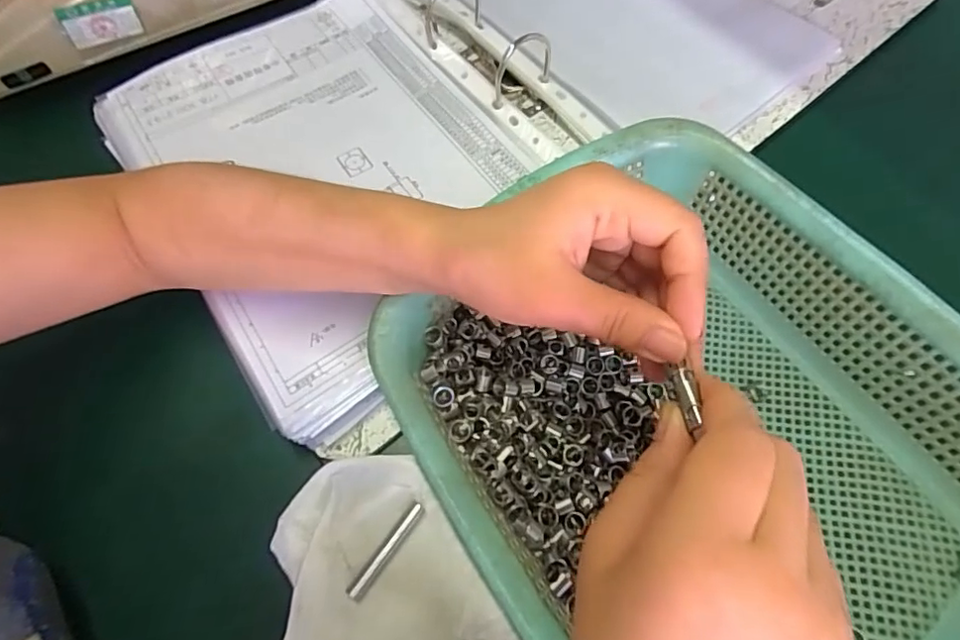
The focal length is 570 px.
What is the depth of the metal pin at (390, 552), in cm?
27.8
